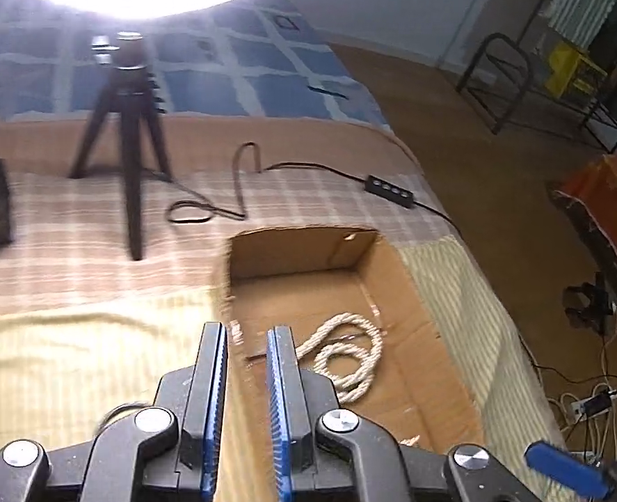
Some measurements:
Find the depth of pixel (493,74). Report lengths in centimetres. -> ~217.6 cm
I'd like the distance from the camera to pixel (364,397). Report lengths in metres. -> ~0.364 m
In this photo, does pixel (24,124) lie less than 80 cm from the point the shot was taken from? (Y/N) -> Y
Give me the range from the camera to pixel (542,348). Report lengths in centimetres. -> ~99.2 cm
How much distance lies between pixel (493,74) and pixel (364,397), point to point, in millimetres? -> ~2376 mm
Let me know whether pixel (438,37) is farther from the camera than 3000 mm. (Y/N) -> N
